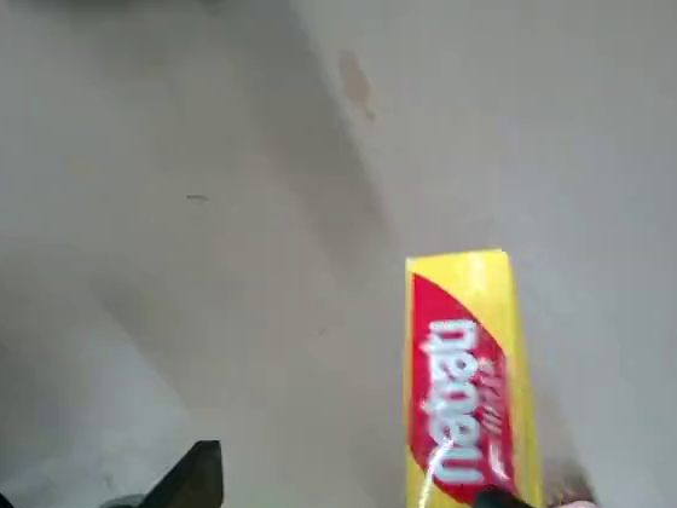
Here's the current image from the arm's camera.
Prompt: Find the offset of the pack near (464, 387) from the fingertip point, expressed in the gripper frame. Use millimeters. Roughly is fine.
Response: right: 34, up: 21, forward: 2

